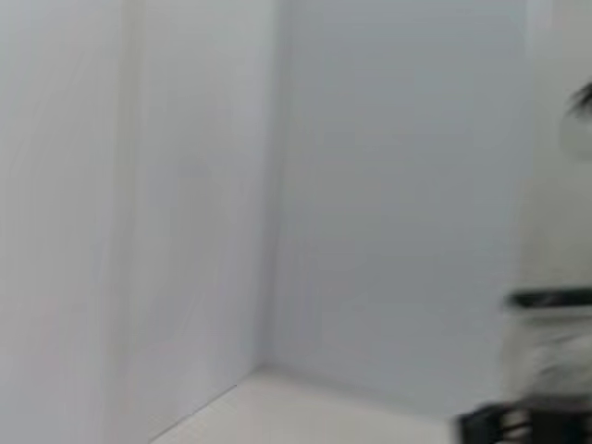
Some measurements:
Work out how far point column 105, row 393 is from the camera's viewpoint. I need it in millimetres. 617 mm.
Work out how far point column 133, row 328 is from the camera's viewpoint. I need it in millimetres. 648 mm.
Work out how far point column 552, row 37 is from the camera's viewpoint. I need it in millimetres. 1639 mm.
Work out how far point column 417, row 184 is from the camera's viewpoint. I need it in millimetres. 846 mm.
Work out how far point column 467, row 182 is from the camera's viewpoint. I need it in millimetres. 820 mm.
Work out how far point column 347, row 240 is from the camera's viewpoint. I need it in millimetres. 892 mm.
